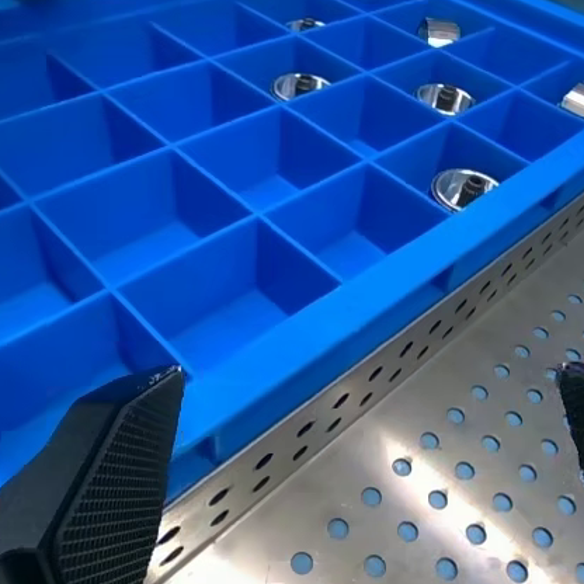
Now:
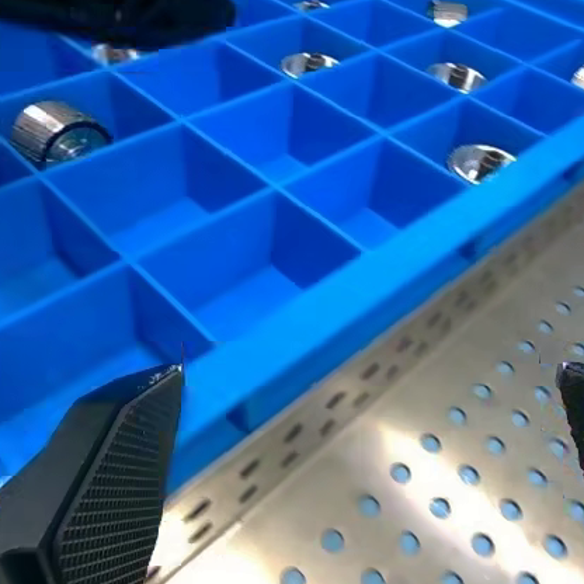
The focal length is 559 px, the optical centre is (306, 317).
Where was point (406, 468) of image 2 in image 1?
[376, 490]
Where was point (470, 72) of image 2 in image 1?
[460, 93]
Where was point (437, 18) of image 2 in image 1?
[429, 38]
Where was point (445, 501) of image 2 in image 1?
[413, 525]
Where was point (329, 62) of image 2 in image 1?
[320, 83]
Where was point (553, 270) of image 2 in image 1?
[533, 293]
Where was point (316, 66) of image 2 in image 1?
[307, 88]
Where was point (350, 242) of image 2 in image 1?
[328, 272]
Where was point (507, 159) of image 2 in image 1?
[490, 184]
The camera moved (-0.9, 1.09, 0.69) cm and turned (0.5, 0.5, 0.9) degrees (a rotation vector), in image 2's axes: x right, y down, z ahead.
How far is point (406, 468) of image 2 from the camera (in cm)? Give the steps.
In image 1: (376, 490)
Lens distortion: small
Without the rotation = (376, 490) rotated by (-0.5, -0.5, -0.9) degrees = (374, 494)
Parallax in x = 374 - 406 = -32 px
Pixels from centre = 374 - 306 = 68 px
Depth = (focal length * move right - pixels from centre * move ahead) / parallax = (559 * (-0.9) - 68 * 0.69) / (-32) = (-503.1 - 46.92) / (-32) = -550.02 / (-32) = 17.2 cm
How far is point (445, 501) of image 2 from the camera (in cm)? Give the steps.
In image 1: (413, 525)
Lens distortion: small
Without the rotation = (413, 525) rotated by (-0.5, -0.5, -0.9) degrees = (412, 529)
Parallax in x = 412 - 445 = -33 px
Pixels from centre = 412 - 306 = 106 px
Depth = (focal length * move right - pixels from centre * move ahead) / parallax = (559 * (-0.9) - 106 * 0.69) / (-33) = (-503.1 - 73.14) / (-33) = -576.24 / (-33) = 17.5 cm
